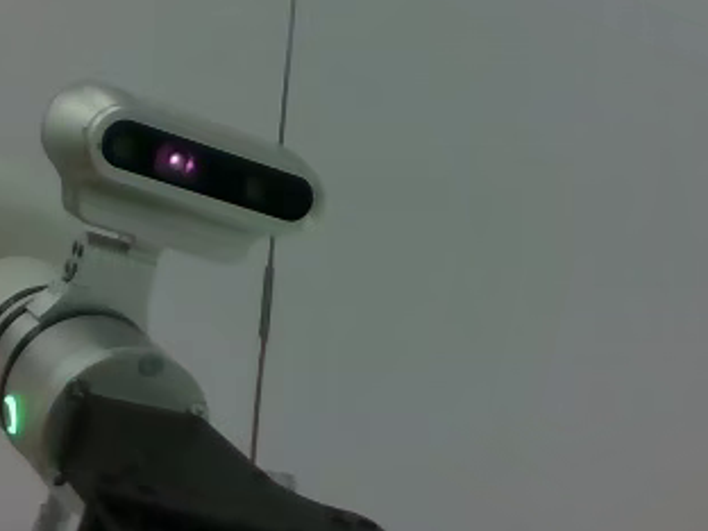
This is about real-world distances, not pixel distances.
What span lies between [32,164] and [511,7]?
0.278m

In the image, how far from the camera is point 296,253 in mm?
774

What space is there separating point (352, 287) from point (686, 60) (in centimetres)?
22.8

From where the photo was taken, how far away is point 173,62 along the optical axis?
745 mm

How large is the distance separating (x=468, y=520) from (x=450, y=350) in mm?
104

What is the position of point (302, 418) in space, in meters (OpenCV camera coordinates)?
(-0.030, 0.088, 0.793)

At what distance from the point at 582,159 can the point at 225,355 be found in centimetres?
23.1

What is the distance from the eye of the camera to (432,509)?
0.814 meters

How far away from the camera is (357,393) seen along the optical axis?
795mm

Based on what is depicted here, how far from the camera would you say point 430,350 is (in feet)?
2.613

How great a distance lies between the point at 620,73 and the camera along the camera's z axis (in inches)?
30.76

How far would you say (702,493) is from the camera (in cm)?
83.5

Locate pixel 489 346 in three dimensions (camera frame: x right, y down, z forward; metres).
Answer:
(0.078, 0.047, 0.801)

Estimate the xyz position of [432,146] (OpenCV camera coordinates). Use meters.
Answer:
(0.044, -0.067, 0.774)

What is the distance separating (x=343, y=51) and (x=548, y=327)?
0.657 ft

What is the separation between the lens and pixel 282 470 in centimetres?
79.9

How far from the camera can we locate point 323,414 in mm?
795

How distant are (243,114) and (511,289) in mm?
185
